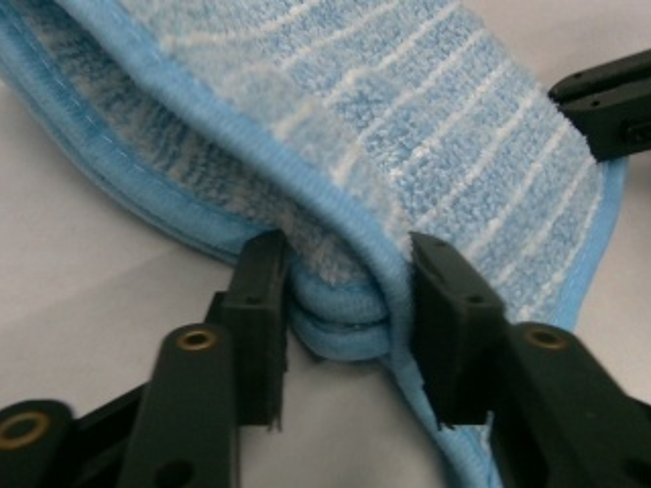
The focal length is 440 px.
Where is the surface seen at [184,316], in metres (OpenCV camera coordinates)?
(-0.033, 0.017, 0.100)

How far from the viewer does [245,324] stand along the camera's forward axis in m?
0.068

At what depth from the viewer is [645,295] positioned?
6.15 inches

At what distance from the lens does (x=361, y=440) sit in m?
0.102

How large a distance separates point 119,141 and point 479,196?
9.4 centimetres

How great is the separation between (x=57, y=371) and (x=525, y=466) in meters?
0.086

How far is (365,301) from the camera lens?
0.087 m

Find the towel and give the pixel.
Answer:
(438, 112)

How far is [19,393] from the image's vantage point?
3.24 inches

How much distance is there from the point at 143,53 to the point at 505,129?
4.41 inches

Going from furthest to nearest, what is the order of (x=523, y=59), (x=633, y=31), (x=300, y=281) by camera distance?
1. (x=633, y=31)
2. (x=523, y=59)
3. (x=300, y=281)

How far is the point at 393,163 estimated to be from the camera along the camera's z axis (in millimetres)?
106

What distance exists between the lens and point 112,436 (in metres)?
0.060

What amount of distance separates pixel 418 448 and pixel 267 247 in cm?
6.1

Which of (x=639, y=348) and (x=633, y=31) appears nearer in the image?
(x=639, y=348)

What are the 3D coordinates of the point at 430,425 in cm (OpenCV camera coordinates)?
(2.4, 4.1, 10.1)

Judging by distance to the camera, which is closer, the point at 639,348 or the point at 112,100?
the point at 112,100

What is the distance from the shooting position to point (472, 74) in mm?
139
